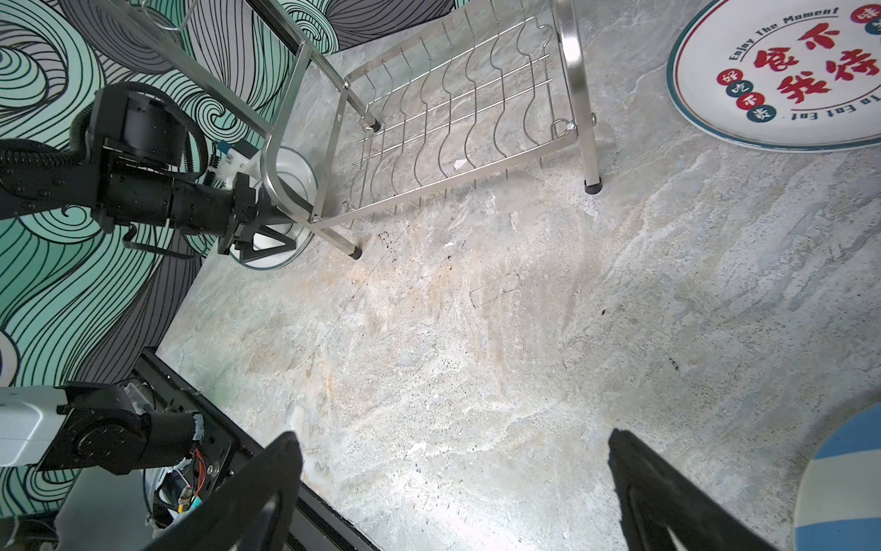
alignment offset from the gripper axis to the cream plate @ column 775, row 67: Right by 28.5 centimetres and up by 11.5 centimetres
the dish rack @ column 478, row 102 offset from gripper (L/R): Right by 4.1 centimetres
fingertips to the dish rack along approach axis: 42.7 centimetres
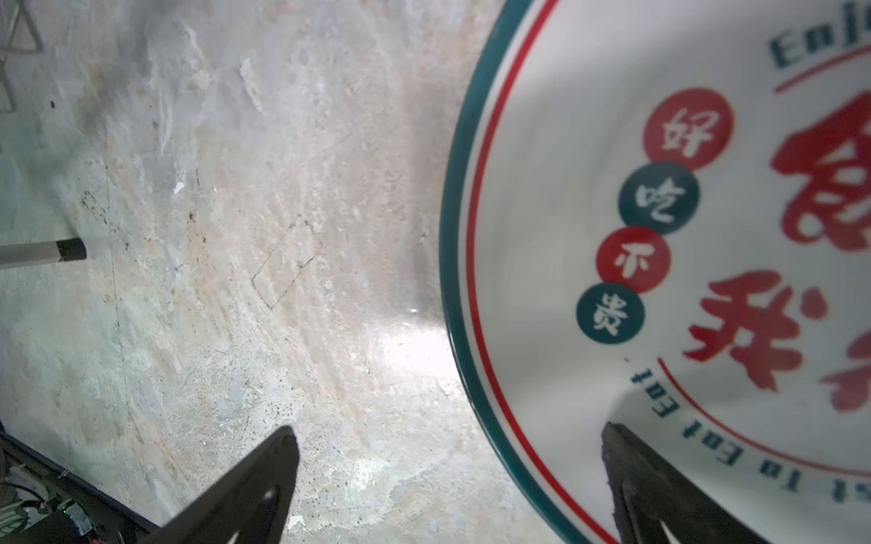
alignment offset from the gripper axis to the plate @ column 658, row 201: Right by 6.0 centimetres and up by 6.4 centimetres
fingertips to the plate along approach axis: 2.3 centimetres
